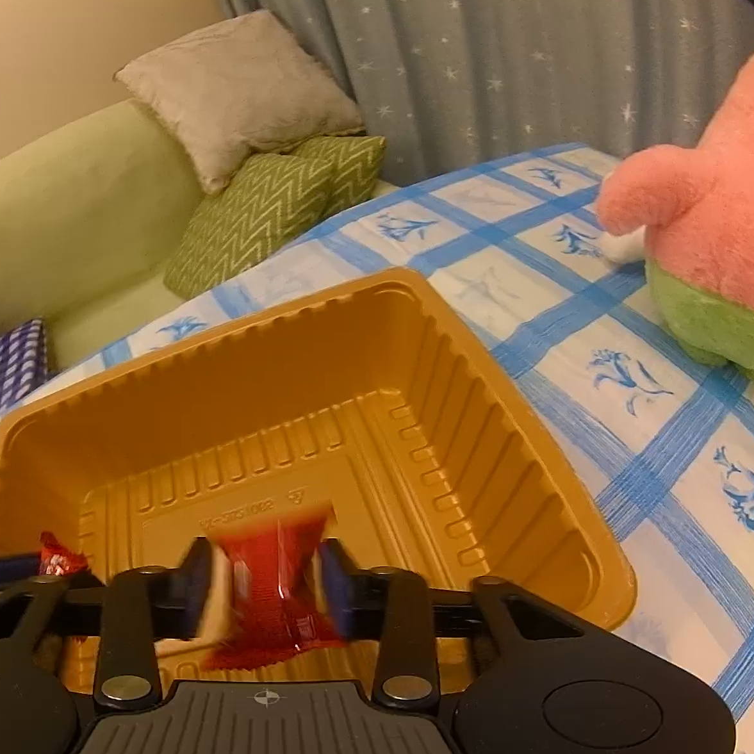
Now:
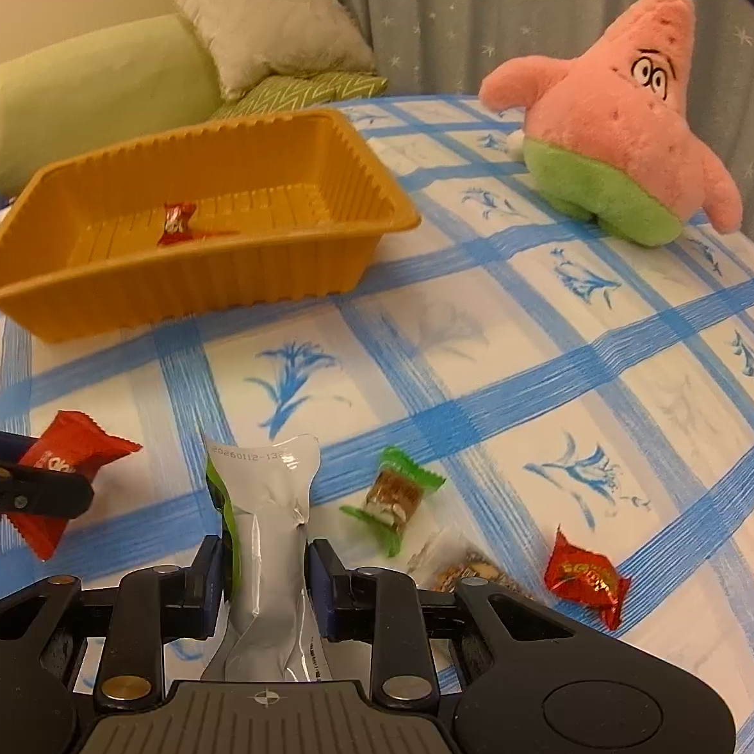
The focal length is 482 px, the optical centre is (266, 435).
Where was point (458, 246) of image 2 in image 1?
[615, 485]
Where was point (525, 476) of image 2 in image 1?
out of view
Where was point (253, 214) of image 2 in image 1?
[324, 469]
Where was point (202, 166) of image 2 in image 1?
[230, 393]
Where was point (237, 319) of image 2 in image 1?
hidden
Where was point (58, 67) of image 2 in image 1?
[15, 184]
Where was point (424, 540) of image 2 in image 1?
out of view
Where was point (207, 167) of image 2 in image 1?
[238, 393]
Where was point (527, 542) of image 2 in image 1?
out of view
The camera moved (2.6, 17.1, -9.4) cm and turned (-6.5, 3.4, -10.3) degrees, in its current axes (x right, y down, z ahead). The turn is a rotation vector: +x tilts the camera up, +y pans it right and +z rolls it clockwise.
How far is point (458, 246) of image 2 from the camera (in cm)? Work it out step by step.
In image 1: (615, 485)
Lens distortion: too large to triangulate
Estimated depth ≈ 30.9 cm
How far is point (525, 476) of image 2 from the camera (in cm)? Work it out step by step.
In image 1: out of view, so can't triangulate
Estimated depth ≈ 20.5 cm
